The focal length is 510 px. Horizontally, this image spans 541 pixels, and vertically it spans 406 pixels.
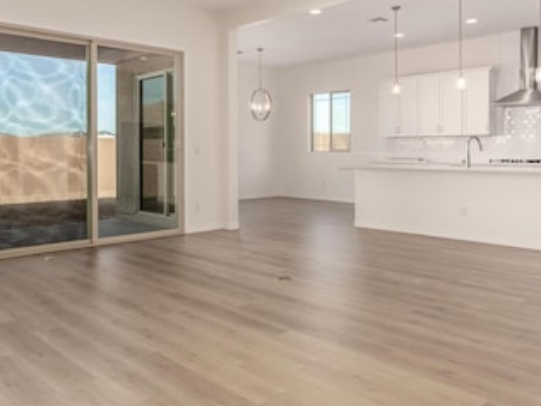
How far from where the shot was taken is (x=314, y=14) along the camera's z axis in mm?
6977

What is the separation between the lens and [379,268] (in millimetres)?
4985

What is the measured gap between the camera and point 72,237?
19.7ft

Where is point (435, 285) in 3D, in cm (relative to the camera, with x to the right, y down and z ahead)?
(137, 66, 439)

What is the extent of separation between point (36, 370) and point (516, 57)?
26.7 ft

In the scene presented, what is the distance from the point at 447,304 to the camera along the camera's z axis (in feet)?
12.7

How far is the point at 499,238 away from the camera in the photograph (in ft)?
20.2

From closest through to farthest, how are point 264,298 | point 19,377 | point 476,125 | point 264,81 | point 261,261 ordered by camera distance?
point 19,377, point 264,298, point 261,261, point 476,125, point 264,81

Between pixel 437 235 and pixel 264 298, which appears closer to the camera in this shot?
pixel 264 298

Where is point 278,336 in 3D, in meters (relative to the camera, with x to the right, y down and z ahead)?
(0.05, 0.80, 3.24)

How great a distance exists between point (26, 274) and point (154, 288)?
134 cm

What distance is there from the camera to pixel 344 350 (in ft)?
9.93

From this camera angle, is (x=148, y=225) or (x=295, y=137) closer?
(x=148, y=225)

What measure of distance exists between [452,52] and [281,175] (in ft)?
16.2

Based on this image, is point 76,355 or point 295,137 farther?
point 295,137

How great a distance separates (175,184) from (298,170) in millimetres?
5442

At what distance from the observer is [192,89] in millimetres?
6830

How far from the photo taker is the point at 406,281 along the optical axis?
14.7 feet

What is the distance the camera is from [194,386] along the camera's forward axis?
2.58m

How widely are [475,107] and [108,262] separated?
6.45 meters

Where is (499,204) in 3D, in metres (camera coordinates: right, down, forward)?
(2.70, 0.00, 6.15)

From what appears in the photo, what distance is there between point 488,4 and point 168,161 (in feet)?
15.4

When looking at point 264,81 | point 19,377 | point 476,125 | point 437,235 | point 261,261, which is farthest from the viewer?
point 264,81
